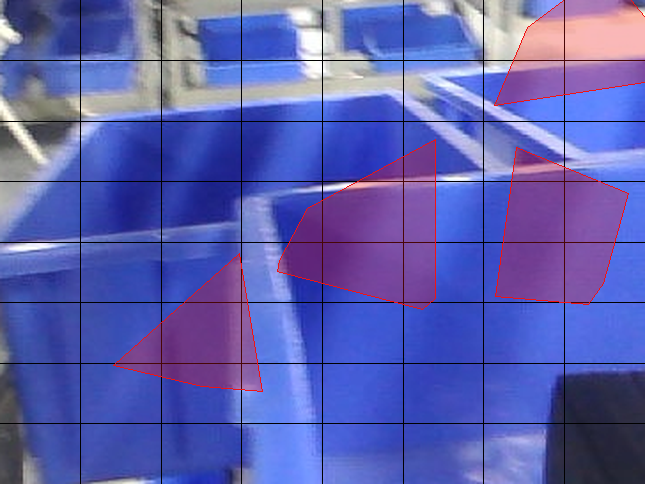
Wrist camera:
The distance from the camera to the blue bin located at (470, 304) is 52.9 centimeters.
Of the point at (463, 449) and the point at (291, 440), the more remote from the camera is the point at (463, 449).
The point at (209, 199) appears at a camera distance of 90.1 centimeters.
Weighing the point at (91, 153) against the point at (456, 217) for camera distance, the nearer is the point at (456, 217).
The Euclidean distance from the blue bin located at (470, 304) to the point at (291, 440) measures 28.6 centimeters.
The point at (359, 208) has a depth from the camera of 50.1 centimeters.
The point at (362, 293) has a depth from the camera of 51.8 centimeters.
